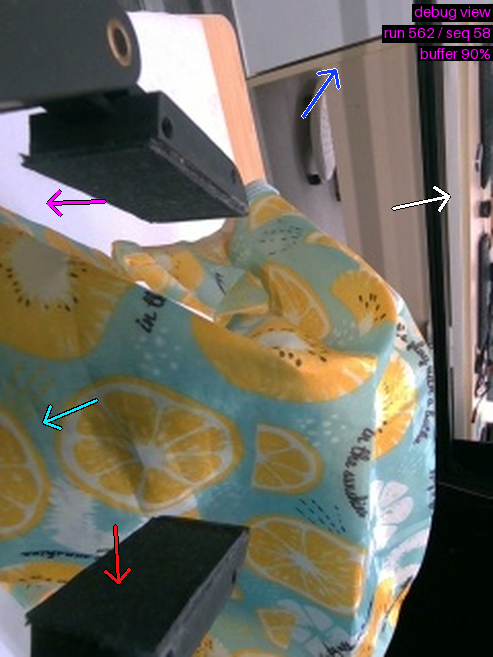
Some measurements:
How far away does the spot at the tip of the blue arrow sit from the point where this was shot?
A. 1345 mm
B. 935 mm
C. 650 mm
A. 1345 mm
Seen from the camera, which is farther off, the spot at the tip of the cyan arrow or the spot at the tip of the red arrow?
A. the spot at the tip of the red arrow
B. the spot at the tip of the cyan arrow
B. the spot at the tip of the cyan arrow
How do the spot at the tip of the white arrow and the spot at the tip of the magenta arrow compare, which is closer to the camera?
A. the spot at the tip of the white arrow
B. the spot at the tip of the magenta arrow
B. the spot at the tip of the magenta arrow
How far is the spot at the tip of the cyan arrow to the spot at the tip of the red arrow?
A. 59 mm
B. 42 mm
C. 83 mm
A. 59 mm
